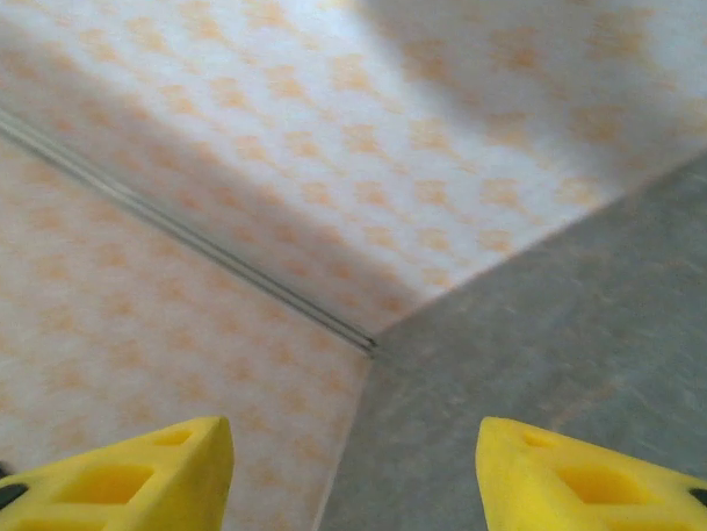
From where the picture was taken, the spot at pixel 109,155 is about 81.4 centimetres away.
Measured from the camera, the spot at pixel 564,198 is 57.8 centimetres away.
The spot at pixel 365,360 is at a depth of 100.7 centimetres.
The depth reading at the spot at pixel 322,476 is 85.7 centimetres.
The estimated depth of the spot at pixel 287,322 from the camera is 94.9 centimetres.
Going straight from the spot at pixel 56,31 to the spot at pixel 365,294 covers 64.5 centimetres.
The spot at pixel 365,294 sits 89.8 centimetres from the camera.
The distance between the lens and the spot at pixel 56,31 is 64.2 centimetres.
